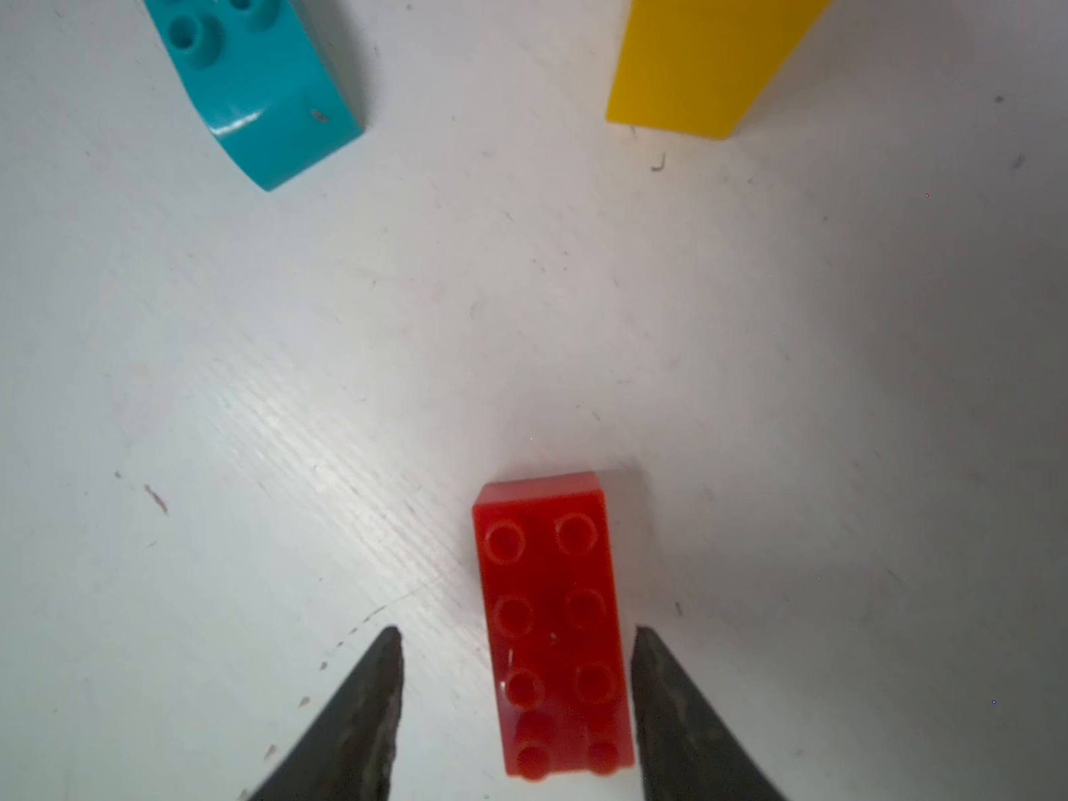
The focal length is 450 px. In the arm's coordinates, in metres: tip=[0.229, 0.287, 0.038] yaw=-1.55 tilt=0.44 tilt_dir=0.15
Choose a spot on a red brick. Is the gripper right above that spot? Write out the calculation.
Red brick: at (551, 623)
Where the gripper would land: (512, 640)
Offset right in the picture ~ 0.009 m
Offset up in the picture ~ 0.003 m
Picture right, in the arm's axes = (cos(yaw), sin(yaw)) = (cos(-1.55), sin(-1.55)) = (0.021, -1.000)
Picture up, in the arm's axes = (-sin(yaw), cos(yaw)) = (1.000, 0.021)
Move = offset right * picture right + offset up * picture up = 0.009 * (0.021, -1.000) + 0.003 * (1.000, 0.021) = (0.003, -0.009) m
New position = tip + move = (0.229, 0.287) + (0.003, -0.009) = (0.232, 0.278) m
Distance to move = sqrt(0.003**2 + (-0.009)**2) = 0.009 m
Lined up (within 0.02 m)? 0.009 < 0.02, so yes
